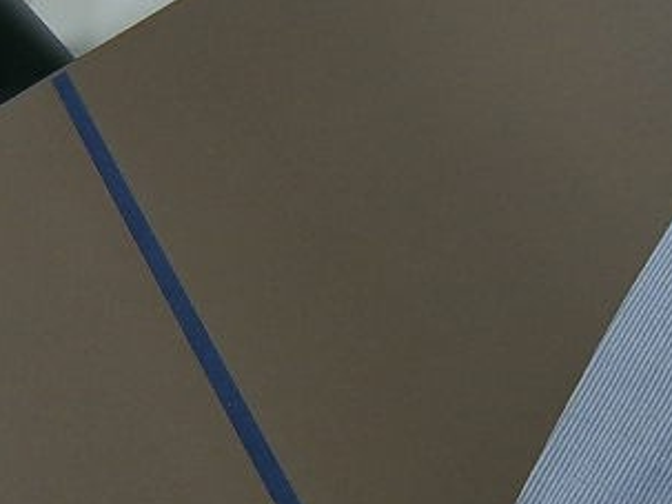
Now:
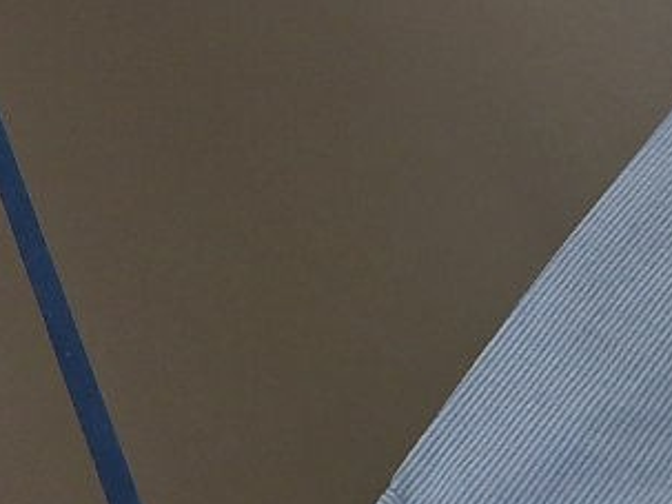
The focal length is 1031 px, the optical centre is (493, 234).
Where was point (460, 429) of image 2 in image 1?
[562, 460]
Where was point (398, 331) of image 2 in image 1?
[502, 386]
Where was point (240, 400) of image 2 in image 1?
[387, 456]
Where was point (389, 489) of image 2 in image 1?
out of view
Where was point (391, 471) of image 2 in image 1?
[512, 500]
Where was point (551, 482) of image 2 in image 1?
[639, 496]
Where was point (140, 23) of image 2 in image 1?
[260, 150]
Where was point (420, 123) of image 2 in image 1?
[497, 207]
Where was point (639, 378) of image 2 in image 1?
out of view
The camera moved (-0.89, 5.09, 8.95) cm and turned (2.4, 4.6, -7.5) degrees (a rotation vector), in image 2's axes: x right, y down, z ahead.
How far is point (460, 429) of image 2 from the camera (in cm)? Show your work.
In image 1: (562, 460)
Lens distortion: small
With the camera's turn undone = (562, 460) rotated by (-2.4, -4.6, 7.5) degrees = (446, 507)
Shift in y = 507 - 429 = 78 px
Pixels from centre = 507 - 234 = 273 px
Depth = (focal length * move down - pixels from centre * move ahead) / shift = (1031 * 5.09 - 273 * 8.95) / 78 = (5247.79 - 2443.35) / 78 = 2804.44 / 78 = 36.0 cm
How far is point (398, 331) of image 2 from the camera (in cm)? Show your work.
In image 1: (502, 386)
Lens distortion: small
With the camera's turn undone = (502, 386) rotated by (-2.4, -4.6, 7.5) degrees = (396, 425)
Shift in y = 425 - 331 = 94 px
Pixels from centre = 425 - 234 = 191 px
Depth = (focal length * move down - pixels from centre * move ahead) / shift = (1031 * 5.09 - 191 * 8.95) / 94 = (5247.79 - 1709.45) / 94 = 3538.34 / 94 = 37.6 cm
